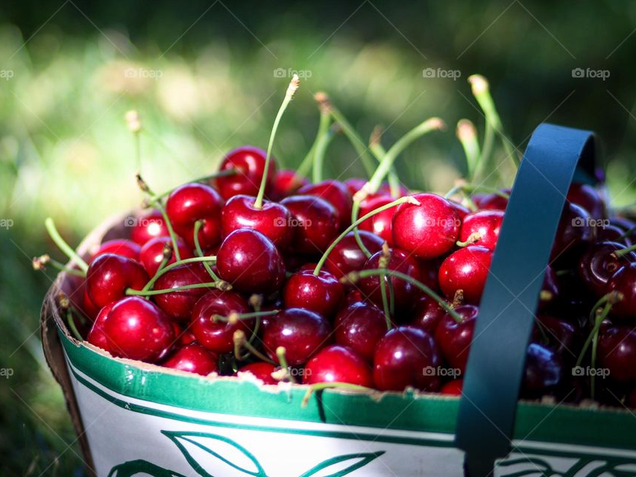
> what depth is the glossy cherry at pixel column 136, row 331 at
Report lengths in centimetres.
30.7 cm
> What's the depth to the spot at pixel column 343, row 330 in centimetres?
31.0 cm
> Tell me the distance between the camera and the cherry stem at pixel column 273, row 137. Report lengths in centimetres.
33.0 cm
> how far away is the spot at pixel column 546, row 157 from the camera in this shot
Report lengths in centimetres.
29.6 cm
